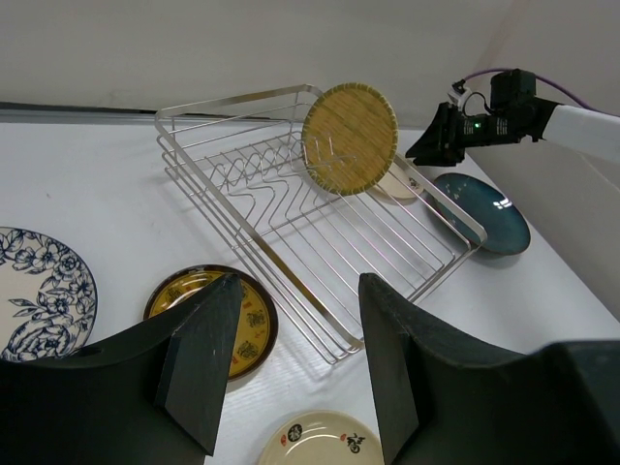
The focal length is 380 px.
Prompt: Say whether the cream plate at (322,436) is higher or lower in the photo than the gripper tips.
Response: lower

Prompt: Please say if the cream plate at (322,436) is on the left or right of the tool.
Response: right

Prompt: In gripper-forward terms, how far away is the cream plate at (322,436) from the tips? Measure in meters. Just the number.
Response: 0.006

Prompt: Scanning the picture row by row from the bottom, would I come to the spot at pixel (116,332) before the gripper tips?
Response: yes

